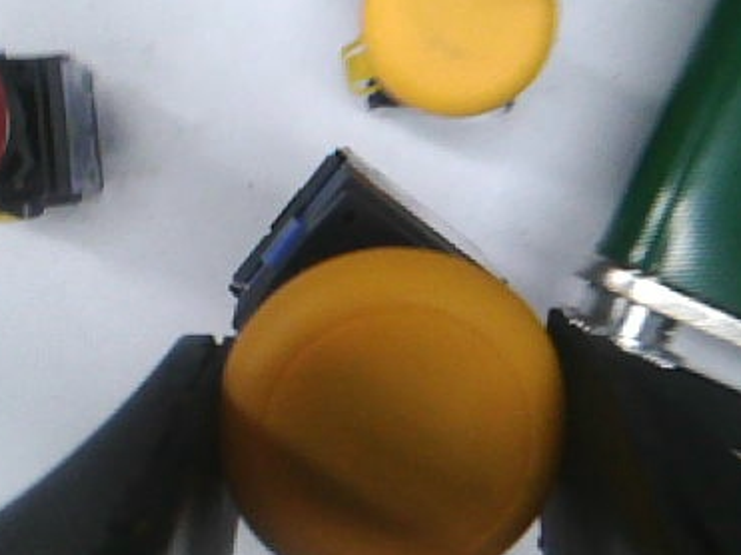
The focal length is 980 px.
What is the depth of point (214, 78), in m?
0.259
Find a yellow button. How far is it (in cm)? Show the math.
Pixel: (392, 418)
Edge pixels: (224, 420), (560, 420)
Apparent size = 560 - 224 = 336 px
Actual size ≈ 3.6 cm
Depth = focal length × actual size / apparent size = 980 × 3.6 / 336 = 10.5 cm
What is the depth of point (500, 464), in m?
0.104
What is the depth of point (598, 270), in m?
0.194
